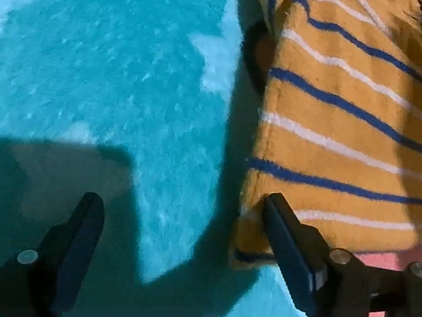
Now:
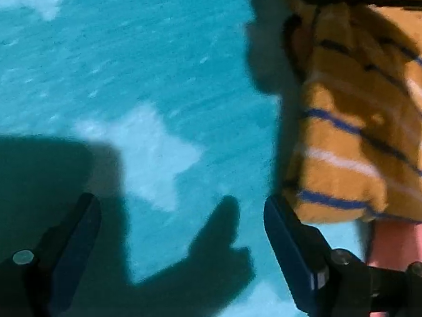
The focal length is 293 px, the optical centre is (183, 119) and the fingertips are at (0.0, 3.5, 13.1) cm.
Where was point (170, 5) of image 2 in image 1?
[114, 18]
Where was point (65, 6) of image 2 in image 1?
[8, 26]
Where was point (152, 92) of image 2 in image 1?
[86, 114]
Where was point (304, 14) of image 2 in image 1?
[271, 18]
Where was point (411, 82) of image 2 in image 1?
[390, 88]
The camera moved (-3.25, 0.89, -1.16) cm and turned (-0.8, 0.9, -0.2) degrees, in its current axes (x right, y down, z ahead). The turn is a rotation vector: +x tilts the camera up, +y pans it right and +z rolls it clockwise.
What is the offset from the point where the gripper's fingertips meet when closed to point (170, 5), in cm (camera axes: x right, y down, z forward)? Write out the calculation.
Match in image 1: (114, 18)
Lens distortion: small
Without the rotation = (114, 18) rotated by (0.8, -0.9, 0.2) degrees = (109, 13)
Shift in x = 109 − 170 = -61 px
Pixels from centre = 109 − 183 = -74 px
Depth = (focal length × move right − pixels from centre × move ahead) / shift = (293 × (-3.25) − (-74) × (-1.16)) / (-61) = (-952.25 − 85.84) / (-61) = -1038.09 / (-61) = 17.0 cm
Right of the camera ≈ -0.8 cm
Down from the camera ≈ -7.0 cm
Offset = (right, down, depth) − fingertips = (-0.8, -7.0, 17.0) − (0.0, 3.5, 13.1) = (-0.8, -10.5, 3.9) cm
Between the fingers? no
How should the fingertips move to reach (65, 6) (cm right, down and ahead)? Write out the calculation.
Match in image 1: (8, 26)
Lens distortion: too large to triangulate
Depth ≈ 14.2 cm
Right of the camera ≈ -6.4 cm
Down from the camera ≈ -6.1 cm
Offset = (right, down, depth) − fingertips = (-6.4, -6.1, 14.2) − (0.0, 3.5, 13.1) = (-6.4, -9.6, 1.1) cm
Between the fingers? no
